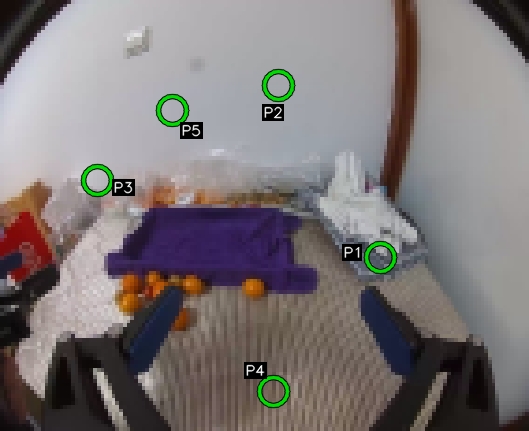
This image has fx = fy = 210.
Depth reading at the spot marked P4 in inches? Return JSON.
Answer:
{"result_in": 8}
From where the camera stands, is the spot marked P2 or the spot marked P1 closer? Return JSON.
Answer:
{"result": "spot marked P1"}
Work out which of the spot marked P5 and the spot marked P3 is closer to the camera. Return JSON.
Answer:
{"result": "spot marked P5"}
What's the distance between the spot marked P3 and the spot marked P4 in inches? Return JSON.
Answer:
{"result_in": 33}
